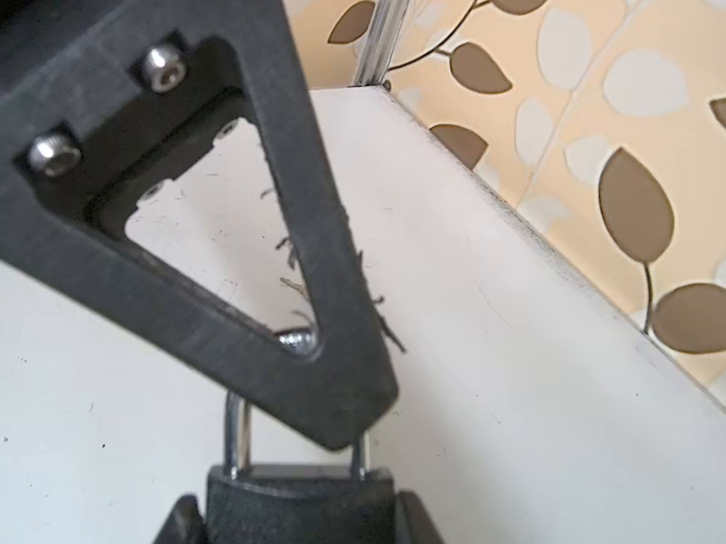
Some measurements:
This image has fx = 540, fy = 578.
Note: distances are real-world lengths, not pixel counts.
d(the point at (152, 283), the point at (108, 176)) ... 0.02 m
lens-to-point at (694, 532) distance ... 0.45 m
proximity winner the point at (695, 454) vs the point at (108, 176) ... the point at (108, 176)
camera depth of the point at (634, 116) ... 0.59 m
the point at (182, 133) camera distance ... 0.10 m
the point at (152, 283) depth ... 0.08 m
depth at the point at (39, 248) ... 0.07 m
